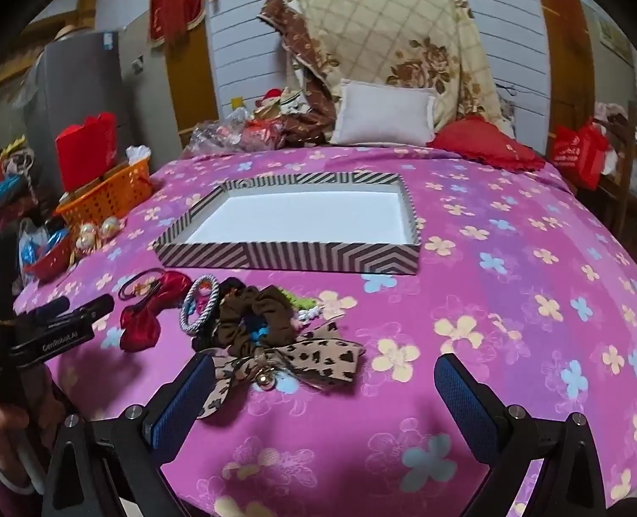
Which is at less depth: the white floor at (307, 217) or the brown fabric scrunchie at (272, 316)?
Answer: the brown fabric scrunchie
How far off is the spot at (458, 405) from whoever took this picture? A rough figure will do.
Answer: 8 centimeters
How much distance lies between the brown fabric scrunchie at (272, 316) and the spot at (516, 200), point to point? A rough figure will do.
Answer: 52 centimeters
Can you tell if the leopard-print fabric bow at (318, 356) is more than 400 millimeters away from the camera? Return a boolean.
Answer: false
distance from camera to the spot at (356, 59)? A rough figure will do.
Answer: 91 centimeters
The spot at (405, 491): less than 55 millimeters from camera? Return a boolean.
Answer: false
